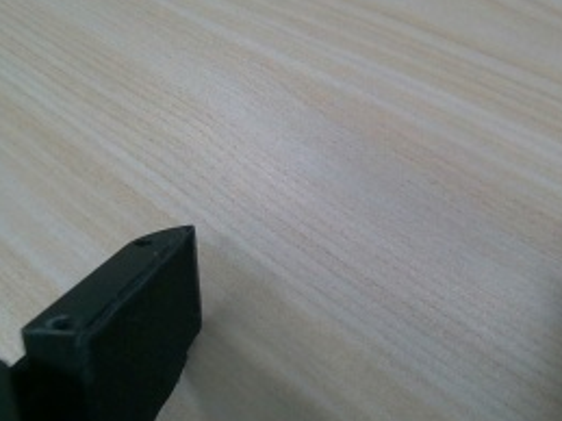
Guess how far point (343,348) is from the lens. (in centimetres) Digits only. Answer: 9.9
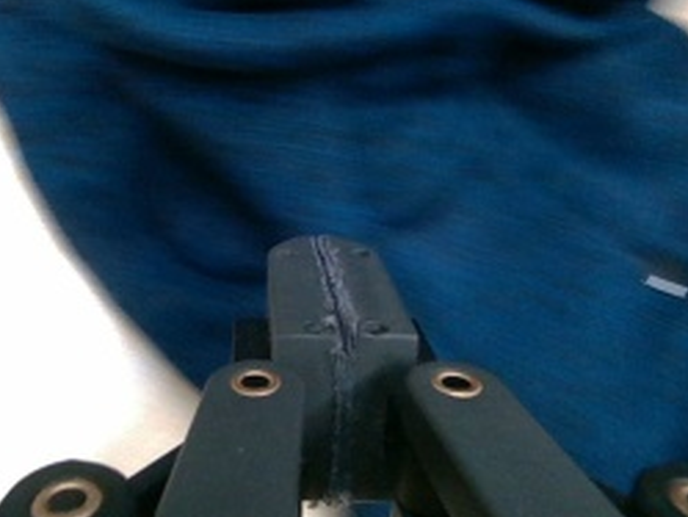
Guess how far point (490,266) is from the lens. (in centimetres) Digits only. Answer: 16.6
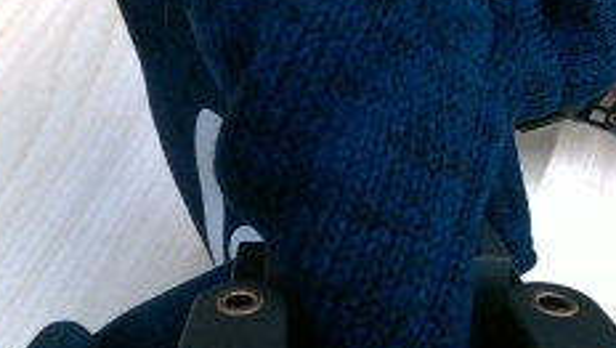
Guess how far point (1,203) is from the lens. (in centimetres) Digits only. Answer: 28.2
